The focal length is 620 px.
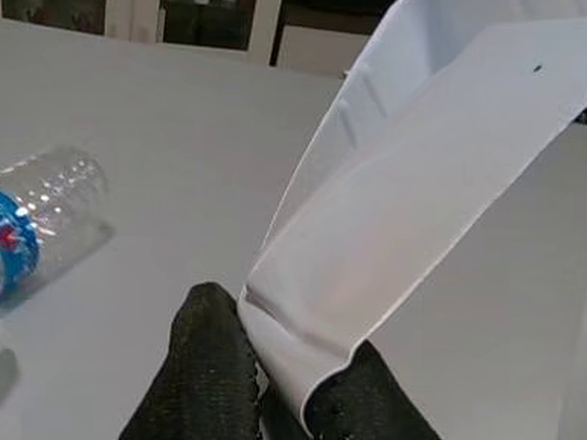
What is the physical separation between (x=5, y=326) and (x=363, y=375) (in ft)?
0.72

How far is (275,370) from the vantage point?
72 mm

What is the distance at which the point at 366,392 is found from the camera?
0.219 ft

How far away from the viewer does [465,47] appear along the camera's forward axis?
0.12m

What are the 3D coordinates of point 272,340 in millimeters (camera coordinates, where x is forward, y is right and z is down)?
(74, -3, 15)

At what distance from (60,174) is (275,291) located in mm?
240

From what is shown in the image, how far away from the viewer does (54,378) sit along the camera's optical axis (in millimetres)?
228

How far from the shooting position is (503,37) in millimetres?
113

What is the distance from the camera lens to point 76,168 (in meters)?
0.30

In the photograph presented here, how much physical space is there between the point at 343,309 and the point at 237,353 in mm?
14

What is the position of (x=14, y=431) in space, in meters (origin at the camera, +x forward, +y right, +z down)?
(0.204, -0.099, 0.075)

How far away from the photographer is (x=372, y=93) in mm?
120

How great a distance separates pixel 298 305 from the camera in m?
0.08

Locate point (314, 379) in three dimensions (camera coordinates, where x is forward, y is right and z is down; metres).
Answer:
(0.068, 0.002, 0.018)

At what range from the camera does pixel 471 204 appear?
7.7 centimetres
